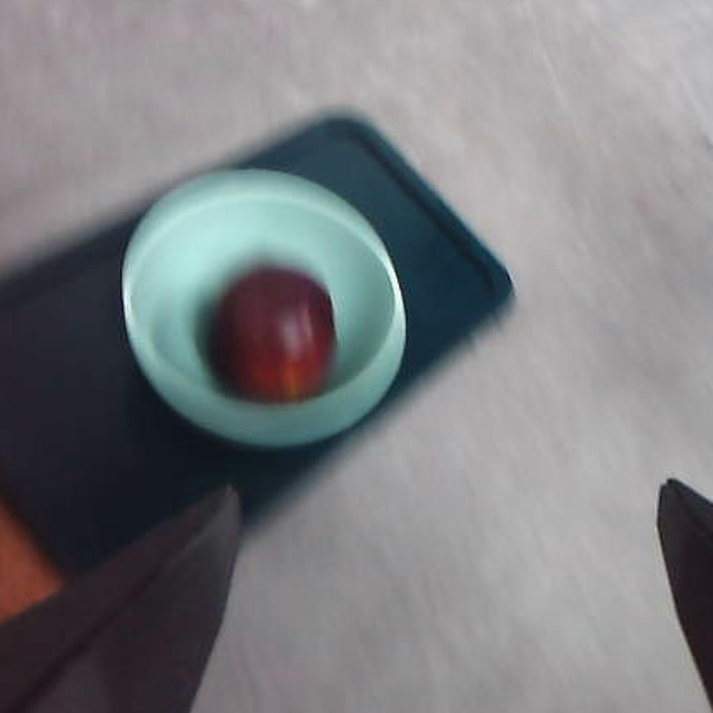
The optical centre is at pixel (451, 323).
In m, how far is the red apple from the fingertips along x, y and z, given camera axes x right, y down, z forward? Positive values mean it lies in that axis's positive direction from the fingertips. (-0.080, -0.031, 0.213)
